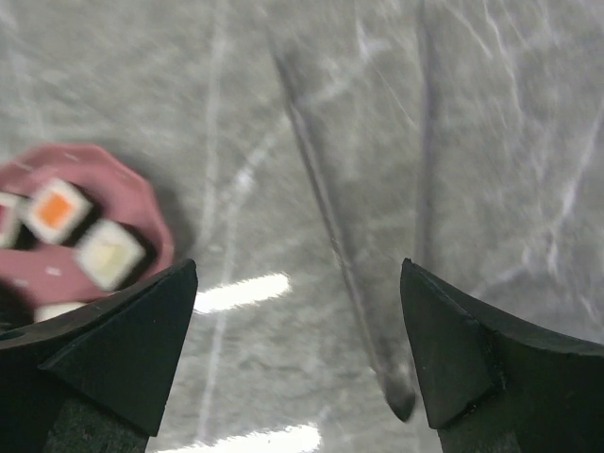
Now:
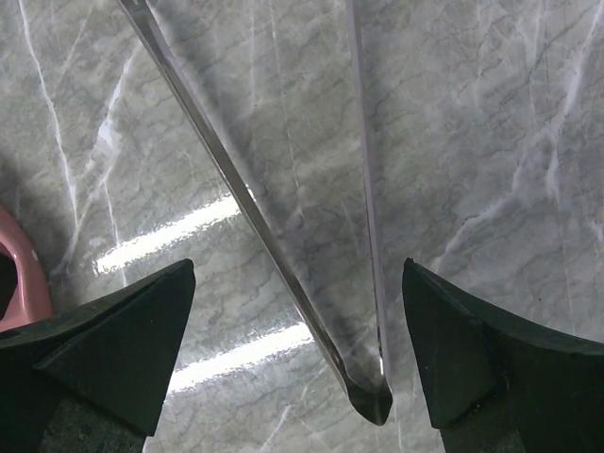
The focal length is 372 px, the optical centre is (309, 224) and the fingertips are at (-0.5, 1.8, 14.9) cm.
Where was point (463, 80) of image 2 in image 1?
[492, 184]
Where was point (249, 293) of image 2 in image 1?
[317, 307]
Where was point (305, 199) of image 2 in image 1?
[370, 244]
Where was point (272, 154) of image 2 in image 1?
[353, 209]
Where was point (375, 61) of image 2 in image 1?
[433, 162]
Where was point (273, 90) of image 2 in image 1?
[362, 169]
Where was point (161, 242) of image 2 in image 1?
[262, 257]
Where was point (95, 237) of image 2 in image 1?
[216, 245]
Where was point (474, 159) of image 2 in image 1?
[495, 237]
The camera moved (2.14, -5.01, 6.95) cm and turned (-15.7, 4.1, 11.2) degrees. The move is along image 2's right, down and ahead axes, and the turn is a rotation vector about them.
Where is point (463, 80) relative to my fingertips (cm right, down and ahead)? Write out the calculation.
In image 1: (492, 184)
Lens distortion: small
Without the rotation = (492, 184) rotated by (15.7, -4.1, -11.2) degrees = (452, 43)
Shift in y = 43 - 80 = -37 px
Pixels from centre = 43 - 224 = -181 px
Depth = (focal length * move down - pixels from centre * move ahead) / shift = (372 * (-5.01) - (-181) * 6.95) / (-37) = (-1863.72 - (-1257.95)) / (-37) = -605.77 / (-37) = 16.4 cm
Right of the camera = (x - centre x) * depth / focal length = (463 - 309) * 16.4 / 372 = 6.8 cm
Down from the camera = (y - centre y) * depth / focal length = (80 - 224) * 16.4 / 372 = -6.3 cm
Offset = (right, down, depth) - fingertips = (6.8, -6.3, 16.4) - (-0.5, 1.8, 14.9) = (7.3, -8.1, 1.5) cm
Between the fingers? no
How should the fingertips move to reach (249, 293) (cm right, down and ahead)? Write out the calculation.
In image 1: (317, 307)
Lens distortion: small
Without the rotation = (317, 307) rotated by (15.7, -4.1, -11.2) degrees = (296, 204)
Shift in y = 204 - 293 = -89 px
Pixels from centre = 204 - 224 = -20 px
Depth = (focal length * move down - pixels from centre * move ahead) / shift = (372 * (-5.01) - (-20) * 6.95) / (-89) = (-1863.72 - (-139)) / (-89) = -1724.72 / (-89) = 19.4 cm
Right of the camera = (x - centre x) * depth / focal length = (249 - 309) * 19.4 / 372 = -3.1 cm
Down from the camera = (y - centre y) * depth / focal length = (293 - 224) * 19.4 / 372 = 3.6 cm
Offset = (right, down, depth) - fingertips = (-3.1, 3.6, 19.4) - (-0.5, 1.8, 14.9) = (-2.6, 1.8, 4.5) cm
Between the fingers? no
